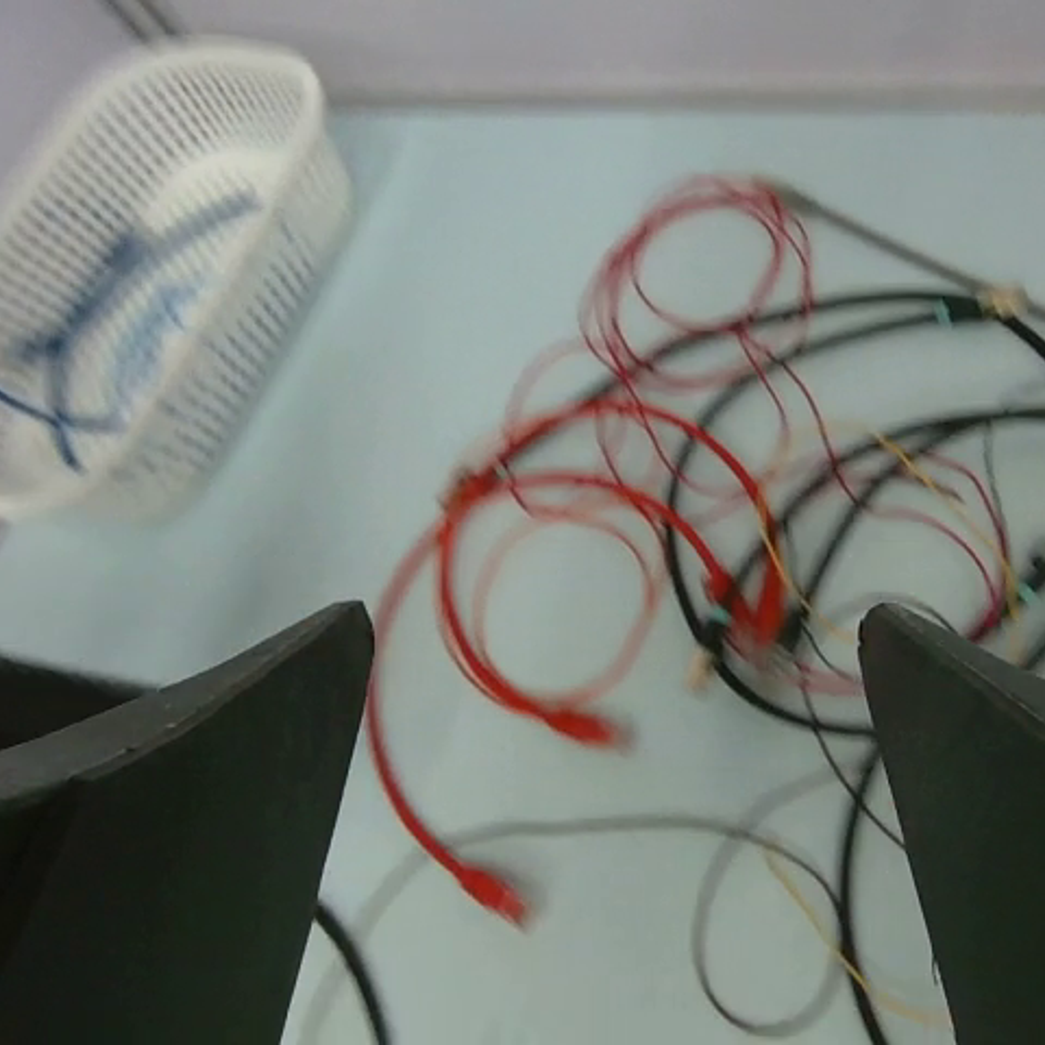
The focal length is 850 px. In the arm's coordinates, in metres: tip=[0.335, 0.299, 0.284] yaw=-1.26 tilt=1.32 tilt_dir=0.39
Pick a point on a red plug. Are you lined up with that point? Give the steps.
Red plug: at (490, 891)
Where the gripper would land, going straight down: (786, 801)
Gap right in the image ≈ -0.138 m
Gap up in the image ≈ -0.038 m
Image right, in the arm's axes = (cos(yaw), sin(yaw)) = (cos(-1.26), sin(-1.26)) = (0.306, -0.952)
Image up, in the arm's axes = (-sin(yaw), cos(yaw)) = (0.952, 0.306)
Move = gap right * image right + gap up * image up = -0.138 * (0.306, -0.952) + (-0.038) * (0.952, 0.306) = (-0.078, 0.120) m
Goal = tip + move = (0.335, 0.299) + (-0.078, 0.120) = (0.257, 0.419) m
Length of the move = sqrt((-0.078)^2 + 0.120^2) = 0.143 m
Lined up (within 0.02 m)? 0.143 >= 0.02, so no
